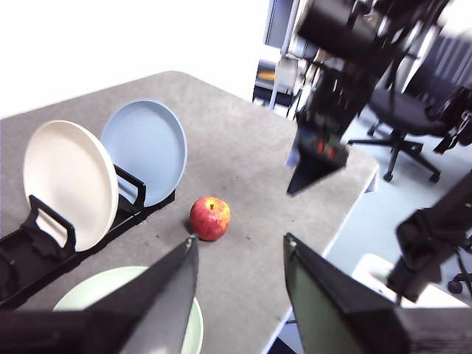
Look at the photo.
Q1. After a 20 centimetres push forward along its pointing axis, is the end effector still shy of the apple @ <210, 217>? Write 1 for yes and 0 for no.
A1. 1

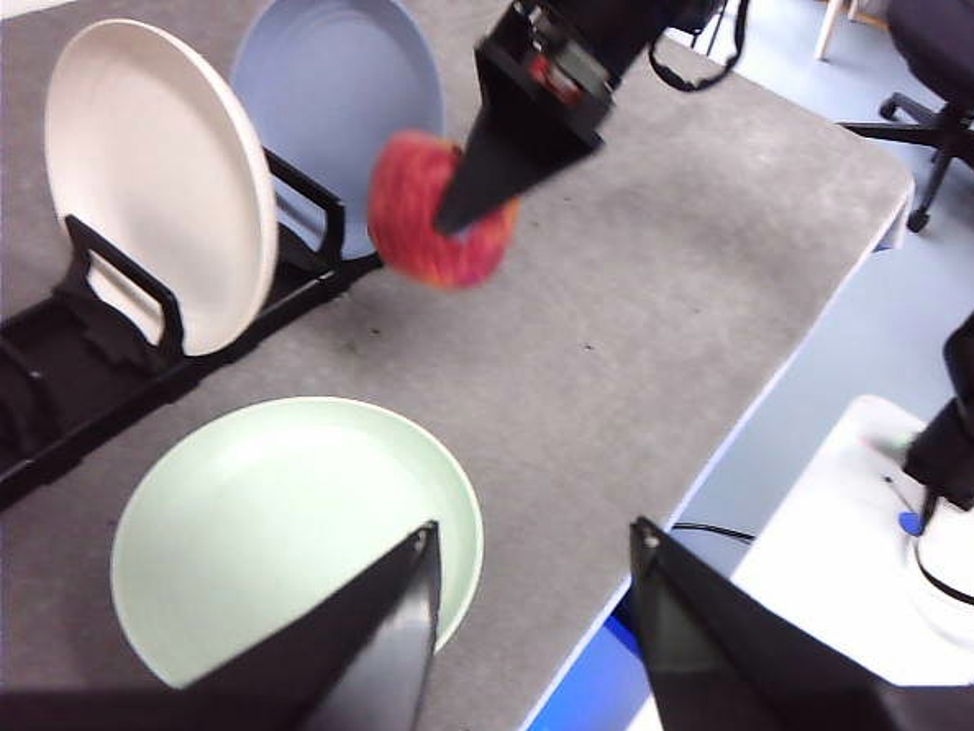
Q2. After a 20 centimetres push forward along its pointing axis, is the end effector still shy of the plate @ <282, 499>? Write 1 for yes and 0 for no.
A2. 1

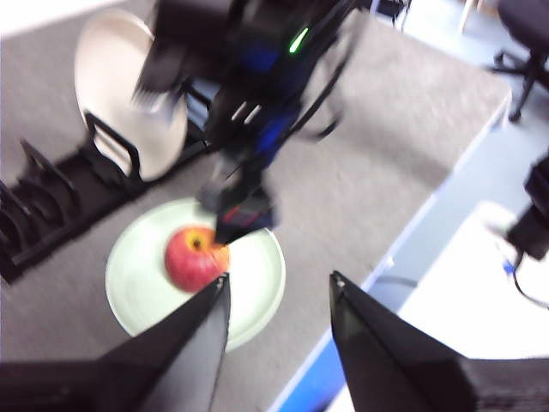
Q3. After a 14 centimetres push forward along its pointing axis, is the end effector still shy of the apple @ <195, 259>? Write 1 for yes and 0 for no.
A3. 1

